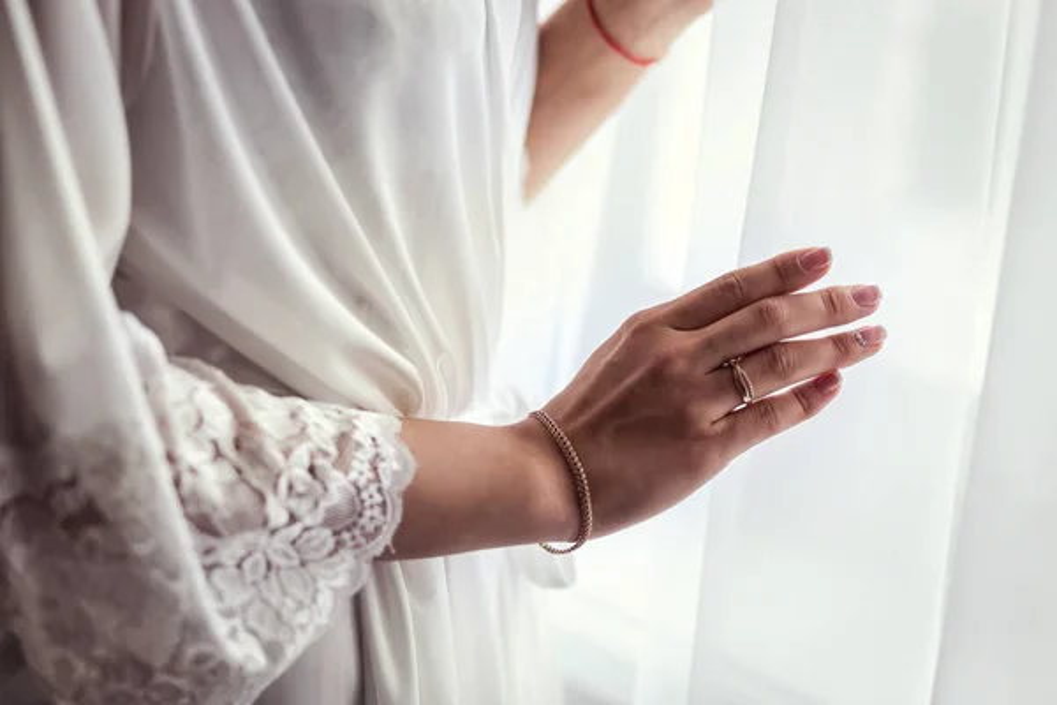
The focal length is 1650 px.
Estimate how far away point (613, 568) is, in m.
0.917
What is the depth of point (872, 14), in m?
0.707
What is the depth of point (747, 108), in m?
0.784
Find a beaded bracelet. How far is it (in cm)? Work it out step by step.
Pixel: (576, 480)
Edges: (545, 411), (582, 545)
Span in pixels = √((582 − 545)² + (545 − 411)²) = 139 px
True span ≈ 6.2 cm
Distance = focal length × true span ÷ span in pixels = 1650 × 6.2 ÷ 139 = 73.6 cm
